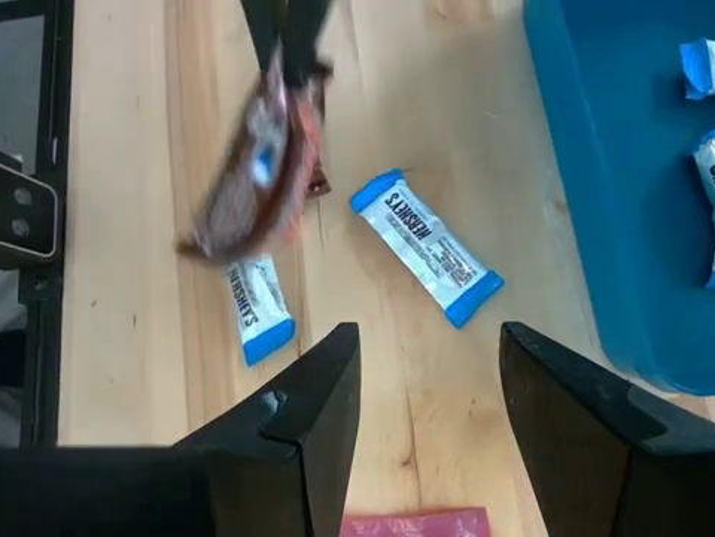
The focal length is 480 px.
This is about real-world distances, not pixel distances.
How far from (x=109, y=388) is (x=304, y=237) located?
0.430 ft

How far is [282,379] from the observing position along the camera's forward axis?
0.255 feet

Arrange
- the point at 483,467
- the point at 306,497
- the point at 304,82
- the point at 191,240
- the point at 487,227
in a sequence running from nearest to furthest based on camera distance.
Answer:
the point at 306,497 → the point at 304,82 → the point at 483,467 → the point at 487,227 → the point at 191,240

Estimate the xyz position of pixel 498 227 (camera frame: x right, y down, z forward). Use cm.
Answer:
(7.7, -2.2, 25.9)

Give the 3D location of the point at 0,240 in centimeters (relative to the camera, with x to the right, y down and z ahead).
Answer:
(-17.4, -1.3, 25.0)

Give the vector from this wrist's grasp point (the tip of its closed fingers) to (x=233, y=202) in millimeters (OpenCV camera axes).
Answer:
(-63, -42, 68)

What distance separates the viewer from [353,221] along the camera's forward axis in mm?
272

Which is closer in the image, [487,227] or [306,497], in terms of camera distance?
[306,497]

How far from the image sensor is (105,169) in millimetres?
304

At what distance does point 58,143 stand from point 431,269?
24.4 cm

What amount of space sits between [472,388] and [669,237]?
13.1 cm

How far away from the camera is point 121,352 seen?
0.273 meters

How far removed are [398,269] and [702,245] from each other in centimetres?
16.0

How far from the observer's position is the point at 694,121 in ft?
0.835

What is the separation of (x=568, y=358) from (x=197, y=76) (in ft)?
0.983

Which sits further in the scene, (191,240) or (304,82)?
(191,240)

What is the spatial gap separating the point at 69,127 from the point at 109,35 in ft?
0.227

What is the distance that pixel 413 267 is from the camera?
0.248m

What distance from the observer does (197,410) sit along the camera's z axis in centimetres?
25.9

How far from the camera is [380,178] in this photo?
265mm

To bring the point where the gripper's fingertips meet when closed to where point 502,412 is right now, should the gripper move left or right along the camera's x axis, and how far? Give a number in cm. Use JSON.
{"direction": "right", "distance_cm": 5.2}

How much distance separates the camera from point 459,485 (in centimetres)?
23.0

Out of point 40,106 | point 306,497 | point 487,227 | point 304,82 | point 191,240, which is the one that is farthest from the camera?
point 40,106

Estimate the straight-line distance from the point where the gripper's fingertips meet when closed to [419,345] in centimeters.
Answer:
14.4

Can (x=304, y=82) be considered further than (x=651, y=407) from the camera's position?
Yes

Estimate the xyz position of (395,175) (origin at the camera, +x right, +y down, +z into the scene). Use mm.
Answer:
(21, -51, 264)

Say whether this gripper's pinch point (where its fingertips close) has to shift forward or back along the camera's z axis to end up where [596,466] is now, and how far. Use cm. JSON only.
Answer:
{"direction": "back", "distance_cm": 4.3}
